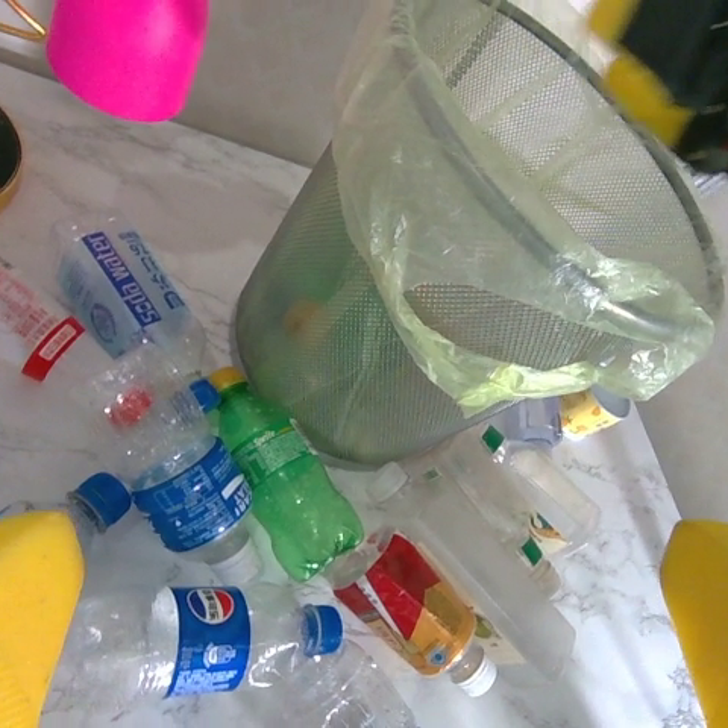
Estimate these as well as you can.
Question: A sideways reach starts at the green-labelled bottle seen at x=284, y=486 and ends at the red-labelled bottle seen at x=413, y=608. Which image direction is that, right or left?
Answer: right

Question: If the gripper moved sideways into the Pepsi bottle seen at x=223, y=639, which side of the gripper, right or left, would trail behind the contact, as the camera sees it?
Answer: right

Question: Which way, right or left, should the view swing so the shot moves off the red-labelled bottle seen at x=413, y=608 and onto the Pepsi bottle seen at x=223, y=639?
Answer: left

